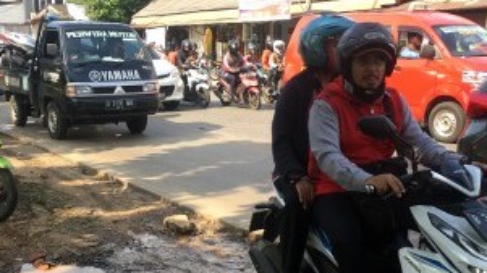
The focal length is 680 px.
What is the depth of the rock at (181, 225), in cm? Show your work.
Endpoints: (162, 224), (195, 224)
True span ≈ 29.3 cm
Span in pixels = 195 - 162 = 33 px
Distance = focal length × true span / span in pixels = 680 × 29.3 / 33 = 603.8 cm
